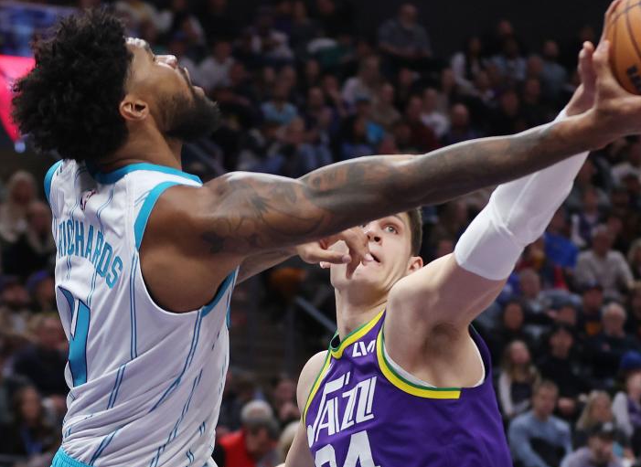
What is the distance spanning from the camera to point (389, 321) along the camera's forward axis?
3757mm

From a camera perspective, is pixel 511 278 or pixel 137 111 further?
pixel 511 278

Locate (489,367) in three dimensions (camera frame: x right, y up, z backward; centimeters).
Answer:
(53, -42, -390)

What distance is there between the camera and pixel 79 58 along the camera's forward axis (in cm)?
329

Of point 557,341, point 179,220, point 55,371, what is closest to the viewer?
point 179,220

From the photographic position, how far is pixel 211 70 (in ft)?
44.3

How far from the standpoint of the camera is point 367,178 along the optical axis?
120 inches

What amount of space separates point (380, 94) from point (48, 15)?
413cm

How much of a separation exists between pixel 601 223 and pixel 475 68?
3233 millimetres

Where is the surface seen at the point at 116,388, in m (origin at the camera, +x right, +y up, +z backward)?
(-0.52, -0.40, -3.19)

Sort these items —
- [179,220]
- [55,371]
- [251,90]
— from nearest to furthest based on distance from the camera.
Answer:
[179,220]
[55,371]
[251,90]

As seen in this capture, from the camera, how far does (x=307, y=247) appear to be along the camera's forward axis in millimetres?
3561

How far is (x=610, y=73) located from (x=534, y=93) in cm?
1268

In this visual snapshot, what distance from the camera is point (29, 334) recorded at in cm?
934

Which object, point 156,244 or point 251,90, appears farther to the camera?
point 251,90

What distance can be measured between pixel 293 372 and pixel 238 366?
54 cm

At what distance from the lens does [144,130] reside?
10.9ft

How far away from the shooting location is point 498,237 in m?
3.32

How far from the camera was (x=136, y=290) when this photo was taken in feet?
10.3

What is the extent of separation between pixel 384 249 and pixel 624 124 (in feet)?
4.96

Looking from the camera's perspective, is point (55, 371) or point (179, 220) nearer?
point (179, 220)

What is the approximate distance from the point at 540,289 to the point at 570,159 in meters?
9.17

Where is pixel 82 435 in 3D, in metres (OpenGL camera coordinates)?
(-0.62, -0.52, -3.26)
